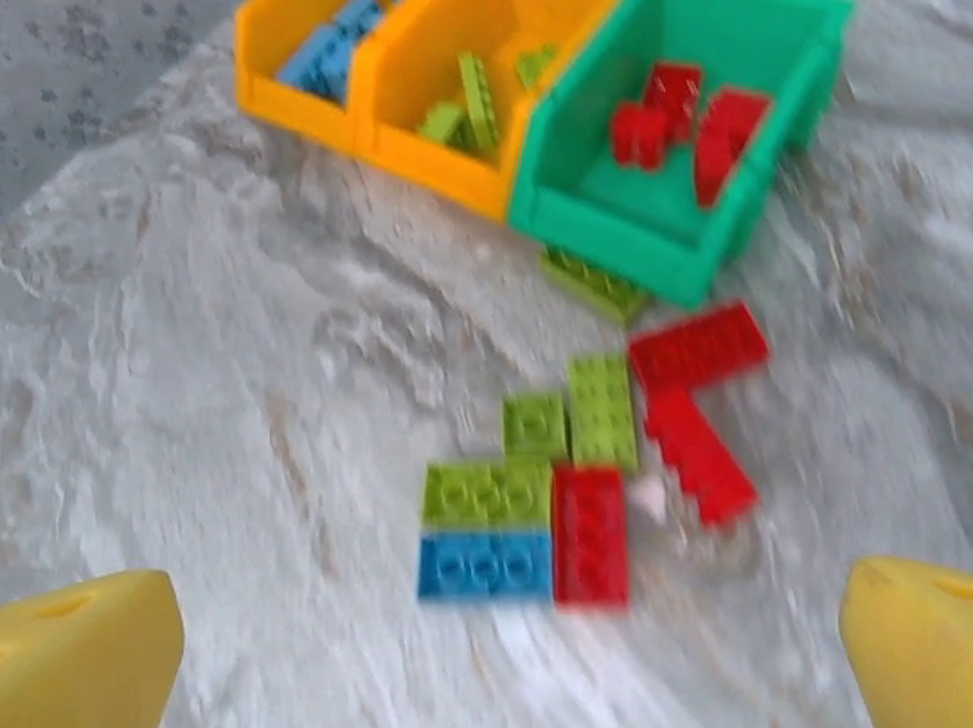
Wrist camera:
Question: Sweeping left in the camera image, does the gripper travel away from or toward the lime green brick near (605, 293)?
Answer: Away from

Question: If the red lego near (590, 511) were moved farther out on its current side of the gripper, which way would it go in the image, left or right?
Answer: Right

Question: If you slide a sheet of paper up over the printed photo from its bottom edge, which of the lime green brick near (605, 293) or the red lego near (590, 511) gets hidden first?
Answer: The red lego

